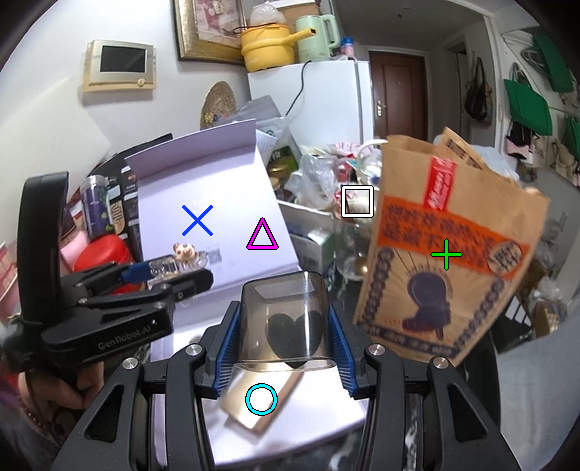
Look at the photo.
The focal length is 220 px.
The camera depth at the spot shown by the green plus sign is 5.7 inches.
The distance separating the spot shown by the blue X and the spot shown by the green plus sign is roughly 12.2 inches.
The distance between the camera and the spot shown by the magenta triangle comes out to 12.6 inches.
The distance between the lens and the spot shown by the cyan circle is 7.2 inches.
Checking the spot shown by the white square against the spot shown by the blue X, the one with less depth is the spot shown by the blue X.
